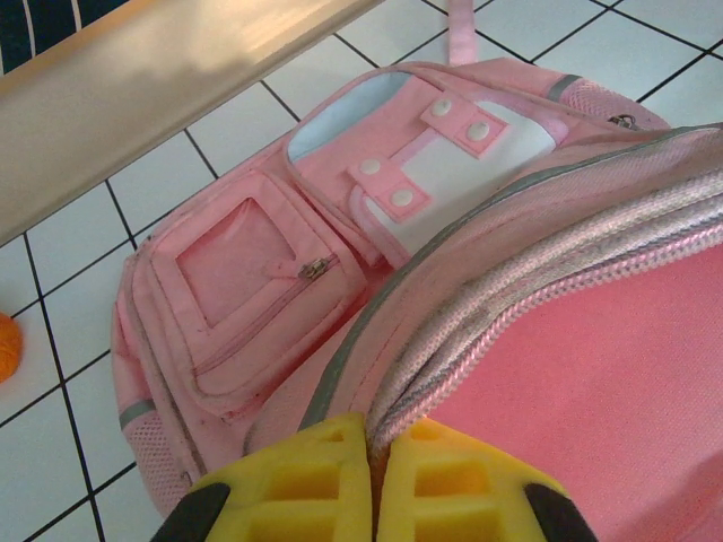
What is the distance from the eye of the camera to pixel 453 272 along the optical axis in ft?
0.305

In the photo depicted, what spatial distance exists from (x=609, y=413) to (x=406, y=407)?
0.117 metres

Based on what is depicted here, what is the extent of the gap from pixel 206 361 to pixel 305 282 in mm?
72

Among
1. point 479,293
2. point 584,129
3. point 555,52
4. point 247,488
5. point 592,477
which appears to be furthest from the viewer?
point 555,52

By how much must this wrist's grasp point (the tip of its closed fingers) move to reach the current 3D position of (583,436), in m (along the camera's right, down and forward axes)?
(0.078, 0.024, 0.064)

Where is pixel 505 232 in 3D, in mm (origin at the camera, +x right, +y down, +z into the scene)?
(32, -9, 99)

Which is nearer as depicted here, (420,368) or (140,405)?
(420,368)

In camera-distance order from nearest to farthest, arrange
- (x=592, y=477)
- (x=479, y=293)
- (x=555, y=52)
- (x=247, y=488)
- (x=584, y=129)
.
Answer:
1. (x=247, y=488)
2. (x=479, y=293)
3. (x=592, y=477)
4. (x=584, y=129)
5. (x=555, y=52)

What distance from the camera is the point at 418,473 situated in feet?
0.227

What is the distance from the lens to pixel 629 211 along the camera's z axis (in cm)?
8.2

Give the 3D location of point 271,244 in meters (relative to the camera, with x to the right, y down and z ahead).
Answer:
(-0.055, -0.018, 0.281)

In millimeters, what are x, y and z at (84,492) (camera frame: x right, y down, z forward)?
(-198, 158, 318)

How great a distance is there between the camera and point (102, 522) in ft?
1.003

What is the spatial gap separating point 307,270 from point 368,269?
0.118 feet

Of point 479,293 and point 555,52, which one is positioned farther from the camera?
point 555,52

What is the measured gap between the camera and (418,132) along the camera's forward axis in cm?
27.9

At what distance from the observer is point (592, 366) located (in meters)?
0.160

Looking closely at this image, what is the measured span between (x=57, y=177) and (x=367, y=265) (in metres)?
0.415

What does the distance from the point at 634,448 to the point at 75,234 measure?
49.3 centimetres

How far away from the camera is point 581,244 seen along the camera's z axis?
3.23 inches

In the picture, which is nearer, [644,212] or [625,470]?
[644,212]

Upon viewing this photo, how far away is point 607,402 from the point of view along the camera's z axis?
0.159m

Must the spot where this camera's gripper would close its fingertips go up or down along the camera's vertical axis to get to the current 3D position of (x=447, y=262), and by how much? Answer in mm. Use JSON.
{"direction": "up", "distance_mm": 37}

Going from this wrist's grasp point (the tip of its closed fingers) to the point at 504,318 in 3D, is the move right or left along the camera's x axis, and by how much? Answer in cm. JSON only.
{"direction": "right", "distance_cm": 2.5}

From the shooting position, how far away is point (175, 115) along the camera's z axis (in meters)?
0.499

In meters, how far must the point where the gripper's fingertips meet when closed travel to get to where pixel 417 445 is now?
0.021
